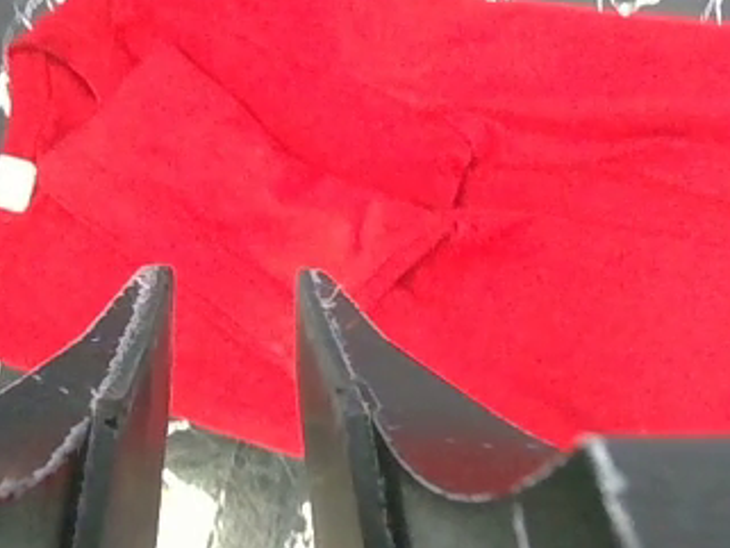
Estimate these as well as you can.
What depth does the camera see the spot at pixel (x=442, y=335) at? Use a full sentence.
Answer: The camera sees the spot at pixel (x=442, y=335) at a depth of 40.9cm.
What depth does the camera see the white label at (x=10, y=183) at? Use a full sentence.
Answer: The camera sees the white label at (x=10, y=183) at a depth of 47.2cm.
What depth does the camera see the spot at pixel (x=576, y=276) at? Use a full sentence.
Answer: The camera sees the spot at pixel (x=576, y=276) at a depth of 41.1cm.
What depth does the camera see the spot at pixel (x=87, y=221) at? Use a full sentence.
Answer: The camera sees the spot at pixel (x=87, y=221) at a depth of 44.7cm.
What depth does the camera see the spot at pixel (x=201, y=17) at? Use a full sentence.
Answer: The camera sees the spot at pixel (x=201, y=17) at a depth of 47.5cm.
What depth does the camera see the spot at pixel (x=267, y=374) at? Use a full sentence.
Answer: The camera sees the spot at pixel (x=267, y=374) at a depth of 41.5cm.
